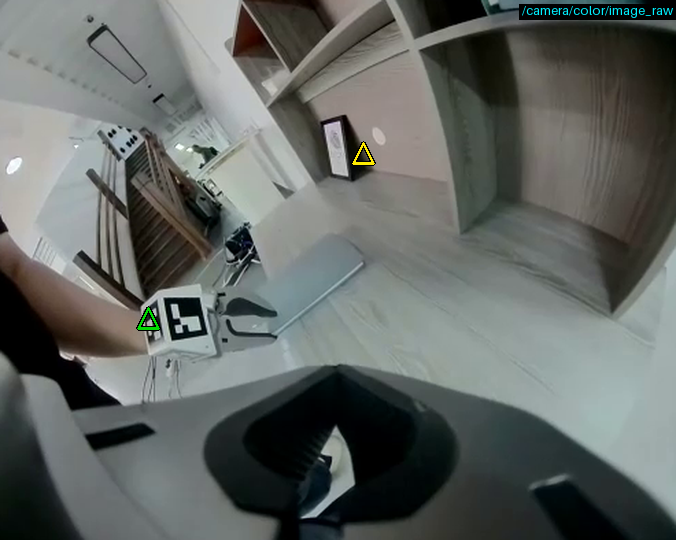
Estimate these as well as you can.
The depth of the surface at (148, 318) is 199 mm.
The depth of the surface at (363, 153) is 590 mm.
